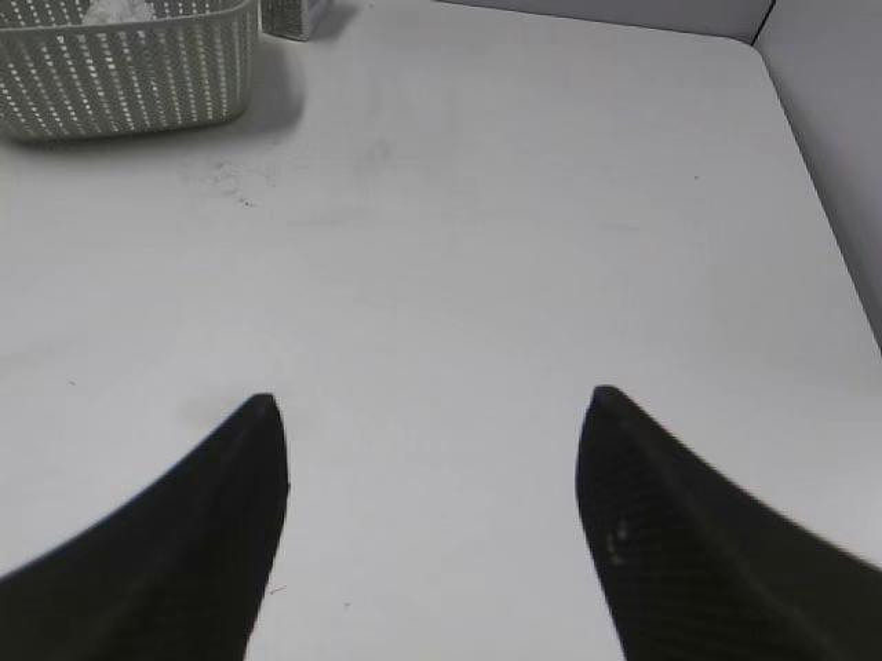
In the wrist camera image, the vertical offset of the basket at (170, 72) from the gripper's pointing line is 3 centimeters up.
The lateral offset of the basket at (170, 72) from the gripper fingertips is 16 centimeters left.
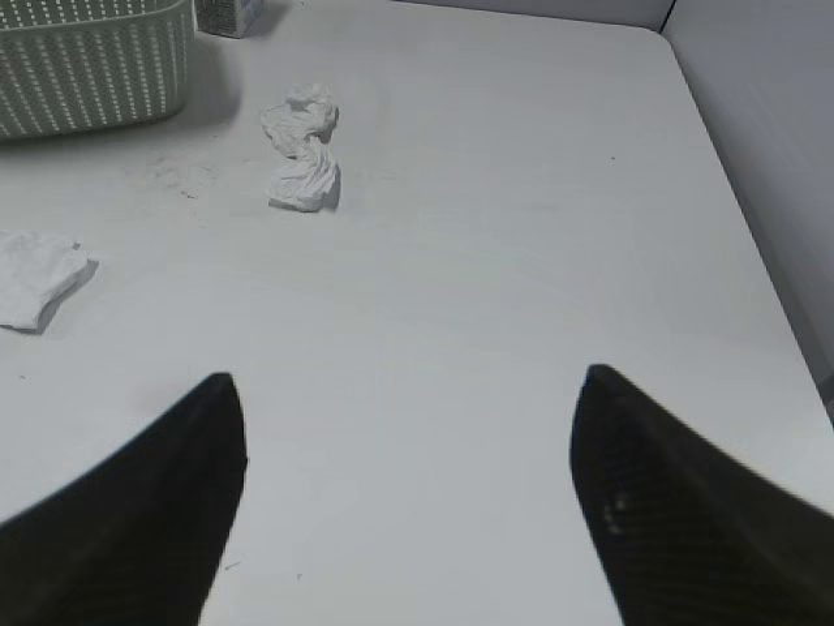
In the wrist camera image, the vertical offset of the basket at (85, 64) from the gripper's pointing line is 3 centimeters up.
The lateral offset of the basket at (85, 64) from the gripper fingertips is 20 centimeters left.
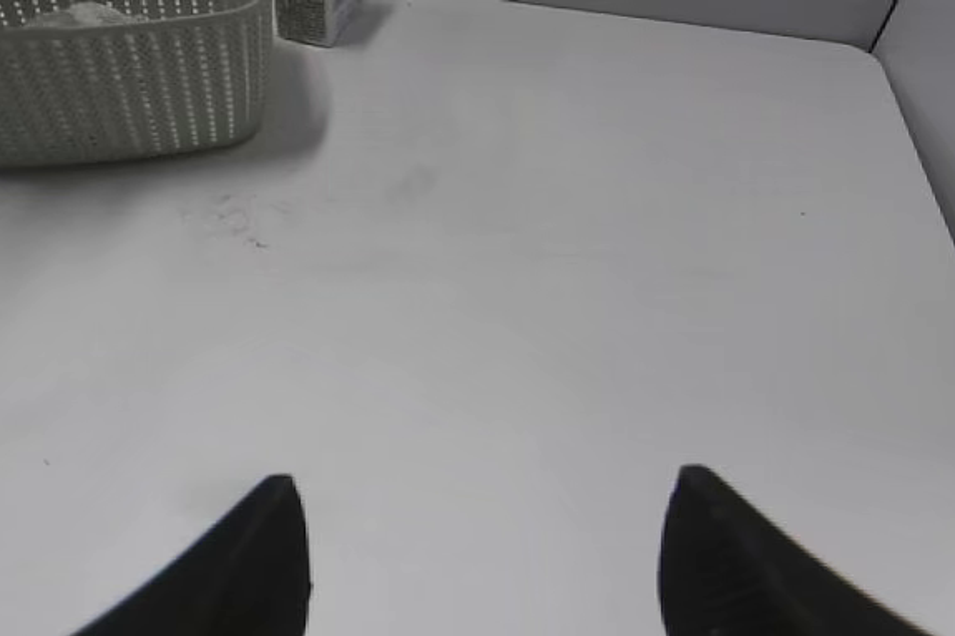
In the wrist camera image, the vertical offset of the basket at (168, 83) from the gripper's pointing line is 3 centimeters up.
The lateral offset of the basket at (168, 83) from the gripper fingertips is 16 centimeters left.
